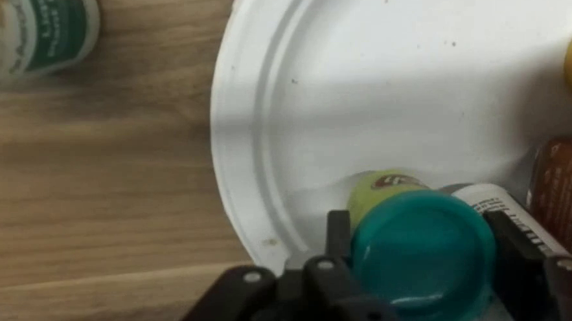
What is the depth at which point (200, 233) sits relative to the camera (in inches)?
8.51

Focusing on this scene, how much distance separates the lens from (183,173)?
206 mm

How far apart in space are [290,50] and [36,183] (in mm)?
119

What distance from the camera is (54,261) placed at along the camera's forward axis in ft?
0.721

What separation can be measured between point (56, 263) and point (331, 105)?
0.140m

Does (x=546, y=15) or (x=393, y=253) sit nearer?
(x=393, y=253)

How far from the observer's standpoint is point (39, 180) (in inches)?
8.13

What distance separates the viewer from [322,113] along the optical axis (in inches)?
7.68

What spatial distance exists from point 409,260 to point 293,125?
7.3 centimetres

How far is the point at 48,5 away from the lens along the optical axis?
0.144 m

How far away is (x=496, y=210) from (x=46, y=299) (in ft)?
0.655

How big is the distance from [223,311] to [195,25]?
0.119 m

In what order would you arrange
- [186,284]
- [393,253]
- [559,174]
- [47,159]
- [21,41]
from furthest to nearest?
[186,284]
[47,159]
[559,174]
[393,253]
[21,41]

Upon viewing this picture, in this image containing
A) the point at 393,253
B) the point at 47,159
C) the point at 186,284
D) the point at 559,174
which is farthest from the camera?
the point at 186,284

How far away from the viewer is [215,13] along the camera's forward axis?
0.185 metres

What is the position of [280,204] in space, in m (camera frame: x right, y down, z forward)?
(-0.002, 0.019, 0.198)

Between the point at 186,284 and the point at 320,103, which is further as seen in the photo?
the point at 186,284

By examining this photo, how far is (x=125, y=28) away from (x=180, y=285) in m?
0.115

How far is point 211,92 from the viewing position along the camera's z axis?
175 mm

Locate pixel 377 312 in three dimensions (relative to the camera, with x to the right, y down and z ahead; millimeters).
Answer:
(19, 31, 95)

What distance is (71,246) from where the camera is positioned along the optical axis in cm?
21.7

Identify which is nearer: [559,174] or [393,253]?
[393,253]

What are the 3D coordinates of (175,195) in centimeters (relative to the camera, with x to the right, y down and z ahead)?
(-4.7, 1.5, 20.9)
